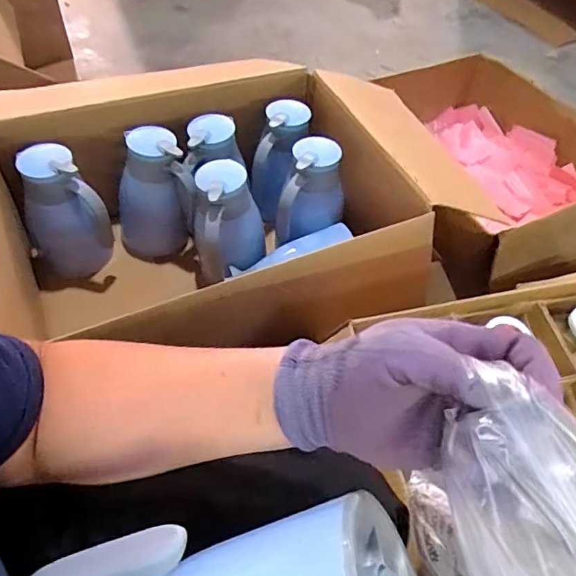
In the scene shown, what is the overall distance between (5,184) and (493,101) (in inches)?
50.18

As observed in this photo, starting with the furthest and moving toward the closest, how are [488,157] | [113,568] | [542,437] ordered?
[488,157], [113,568], [542,437]

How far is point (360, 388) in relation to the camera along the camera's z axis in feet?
0.90

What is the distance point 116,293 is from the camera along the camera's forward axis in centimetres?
103.5

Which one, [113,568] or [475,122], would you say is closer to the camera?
[113,568]

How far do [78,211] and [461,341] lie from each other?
2.662 ft

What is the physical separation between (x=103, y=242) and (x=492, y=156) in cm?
112.1

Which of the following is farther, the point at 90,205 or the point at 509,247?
the point at 509,247

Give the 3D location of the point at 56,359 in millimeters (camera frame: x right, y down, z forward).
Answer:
(-163, 50, 358)

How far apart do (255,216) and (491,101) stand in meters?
0.93

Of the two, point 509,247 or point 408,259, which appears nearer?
point 408,259

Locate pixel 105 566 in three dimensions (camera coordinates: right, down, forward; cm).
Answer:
(-9.6, 14.6, 26.9)

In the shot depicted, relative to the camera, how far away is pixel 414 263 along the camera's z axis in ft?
2.70

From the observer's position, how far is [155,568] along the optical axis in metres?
0.27

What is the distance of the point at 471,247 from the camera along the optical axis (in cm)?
106.4

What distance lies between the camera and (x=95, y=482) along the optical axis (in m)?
0.36

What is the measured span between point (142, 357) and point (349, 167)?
0.67 meters

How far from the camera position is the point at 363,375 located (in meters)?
0.27

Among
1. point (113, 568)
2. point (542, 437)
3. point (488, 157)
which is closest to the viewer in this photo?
point (542, 437)

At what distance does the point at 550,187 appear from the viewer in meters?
1.42

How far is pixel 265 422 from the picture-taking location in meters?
0.31

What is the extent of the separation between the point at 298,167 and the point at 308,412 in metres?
0.67

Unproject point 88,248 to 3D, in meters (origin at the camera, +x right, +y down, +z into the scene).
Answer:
(-0.386, -0.077, 0.983)
